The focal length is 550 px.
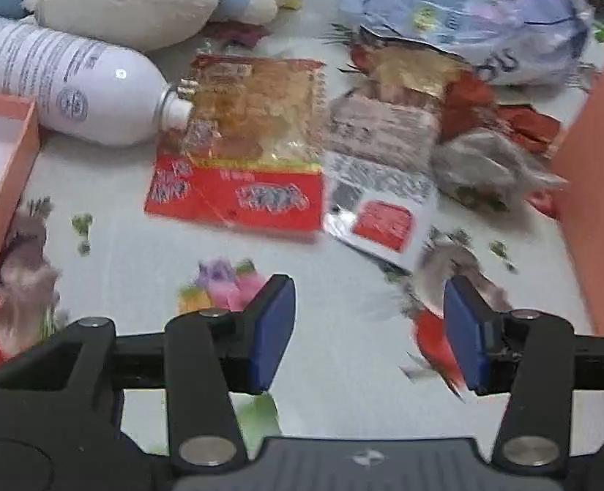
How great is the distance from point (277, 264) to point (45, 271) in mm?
129

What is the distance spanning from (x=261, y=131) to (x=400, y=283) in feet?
0.442

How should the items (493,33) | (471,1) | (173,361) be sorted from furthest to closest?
(471,1)
(493,33)
(173,361)

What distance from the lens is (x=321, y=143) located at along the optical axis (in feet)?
1.165

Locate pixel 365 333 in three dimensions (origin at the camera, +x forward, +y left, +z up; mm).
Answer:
(294, -34, -48)

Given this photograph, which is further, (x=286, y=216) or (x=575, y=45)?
(x=575, y=45)

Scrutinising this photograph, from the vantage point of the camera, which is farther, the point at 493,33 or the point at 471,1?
the point at 471,1

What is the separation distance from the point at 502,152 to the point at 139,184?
0.772 feet

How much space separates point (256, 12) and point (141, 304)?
239 millimetres

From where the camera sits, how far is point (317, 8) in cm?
43.2

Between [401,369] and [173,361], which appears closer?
[173,361]

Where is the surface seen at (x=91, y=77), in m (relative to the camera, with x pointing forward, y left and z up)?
(0.290, 0.123, 0.091)

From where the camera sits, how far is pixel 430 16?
46.7 cm

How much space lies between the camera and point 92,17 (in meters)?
0.303

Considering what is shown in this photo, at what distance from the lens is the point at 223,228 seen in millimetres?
315

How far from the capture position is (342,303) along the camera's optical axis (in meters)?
0.303

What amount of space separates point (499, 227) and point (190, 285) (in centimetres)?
21.4

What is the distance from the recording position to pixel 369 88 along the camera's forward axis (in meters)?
0.362

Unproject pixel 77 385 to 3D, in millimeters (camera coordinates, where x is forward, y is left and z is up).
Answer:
(77, 34, -22)

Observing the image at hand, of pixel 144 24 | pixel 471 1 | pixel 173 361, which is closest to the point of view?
pixel 173 361

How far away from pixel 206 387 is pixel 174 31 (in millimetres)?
315

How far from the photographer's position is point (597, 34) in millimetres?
611

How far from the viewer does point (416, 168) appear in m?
0.334
